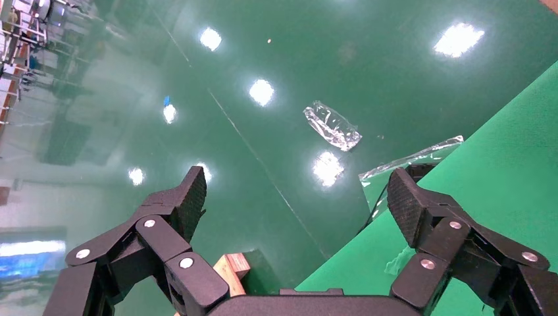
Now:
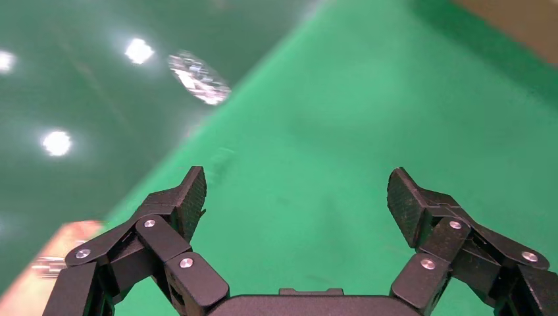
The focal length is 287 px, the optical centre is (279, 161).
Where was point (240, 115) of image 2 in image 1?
hidden
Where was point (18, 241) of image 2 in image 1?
hidden
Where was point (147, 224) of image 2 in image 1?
on the gripper
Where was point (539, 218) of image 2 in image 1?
out of view
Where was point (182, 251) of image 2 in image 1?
on the gripper
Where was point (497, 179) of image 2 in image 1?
out of view
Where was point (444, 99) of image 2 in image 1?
out of view
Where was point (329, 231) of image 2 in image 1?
out of view
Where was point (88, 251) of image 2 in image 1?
on the gripper
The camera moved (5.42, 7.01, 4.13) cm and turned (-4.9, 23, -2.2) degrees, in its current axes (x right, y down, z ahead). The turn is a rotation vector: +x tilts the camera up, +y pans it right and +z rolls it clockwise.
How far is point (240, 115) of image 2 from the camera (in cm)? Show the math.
Same point in image 1: hidden, so can't triangulate
Depth ≈ 28.3 cm
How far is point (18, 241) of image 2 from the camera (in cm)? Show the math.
Same point in image 1: hidden, so can't triangulate
Depth ≈ 36.4 cm
